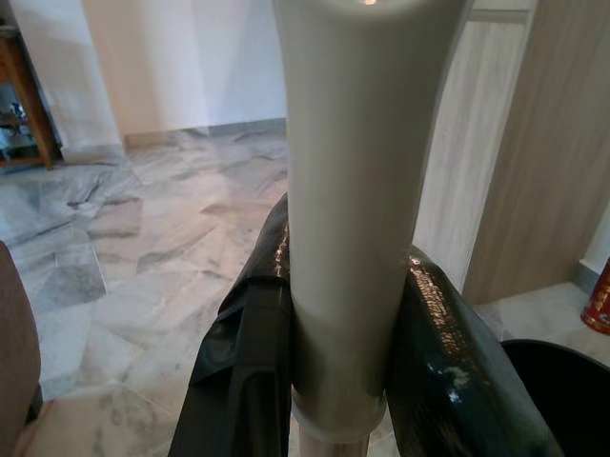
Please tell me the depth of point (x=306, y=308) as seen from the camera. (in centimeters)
6.7cm
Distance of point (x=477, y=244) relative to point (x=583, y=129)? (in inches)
15.3in
